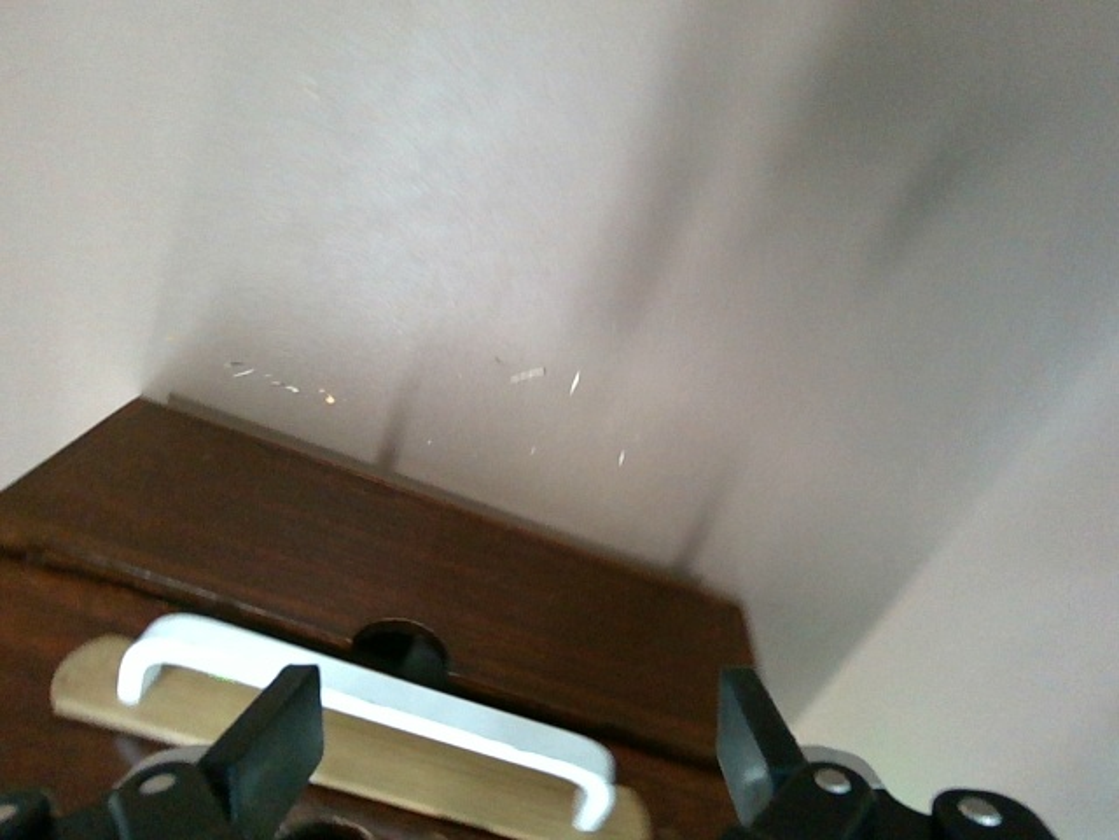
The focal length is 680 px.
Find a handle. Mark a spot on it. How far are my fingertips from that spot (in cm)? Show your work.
Where the fingertips would meet: pixel (522, 684), depth ~ 16.4 cm
Handle: pixel (196, 643), depth ~ 21.2 cm
Ahead = object depth - fingertip depth = 21.2 - 16.4 = 4.8 cm
Right of the fingertips ~ -10.6 cm
Down from the fingertips ~ 0.6 cm
Distance = sqrt(ahead**2 + right**2 + down**2) = sqrt(4.8**2 + (-10.6)**2 + 0.6**2) = 11.7 cm
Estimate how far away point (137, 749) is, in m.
0.208
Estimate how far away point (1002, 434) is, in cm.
32.7
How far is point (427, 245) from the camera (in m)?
0.299
